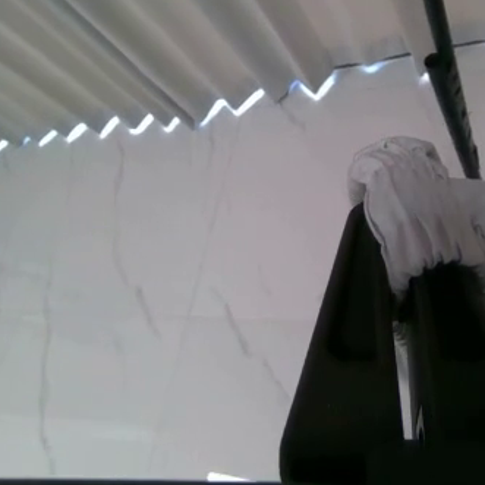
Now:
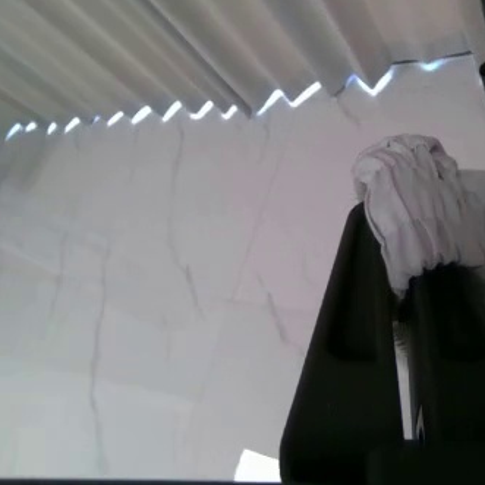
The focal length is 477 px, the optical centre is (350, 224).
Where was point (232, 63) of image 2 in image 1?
[171, 74]
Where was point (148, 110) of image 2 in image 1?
[84, 127]
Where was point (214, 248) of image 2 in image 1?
[165, 264]
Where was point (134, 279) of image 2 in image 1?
[80, 304]
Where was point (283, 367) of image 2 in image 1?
[247, 378]
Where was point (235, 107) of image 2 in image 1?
[177, 119]
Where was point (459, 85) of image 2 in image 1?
[400, 86]
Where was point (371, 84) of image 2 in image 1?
[314, 89]
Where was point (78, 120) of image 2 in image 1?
[6, 143]
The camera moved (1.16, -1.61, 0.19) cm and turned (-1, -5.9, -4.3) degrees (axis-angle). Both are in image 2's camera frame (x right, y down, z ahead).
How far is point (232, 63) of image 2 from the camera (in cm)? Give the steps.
In image 1: (171, 74)
Lens distortion: small
Without the rotation = (171, 74) rotated by (1, 5.9, 4.3) degrees = (236, 59)
Parallax in x = 236 − 232 = 4 px, too small to triangulate
Depth by eye ≈ 171.3 cm
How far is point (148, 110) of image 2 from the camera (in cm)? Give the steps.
In image 1: (84, 127)
Lens distortion: small
Without the rotation = (84, 127) rotated by (1, 5.9, 4.3) degrees = (152, 106)
Parallax in x = 152 − 148 = 4 px, too small to triangulate
Depth by eye ≈ 218.3 cm
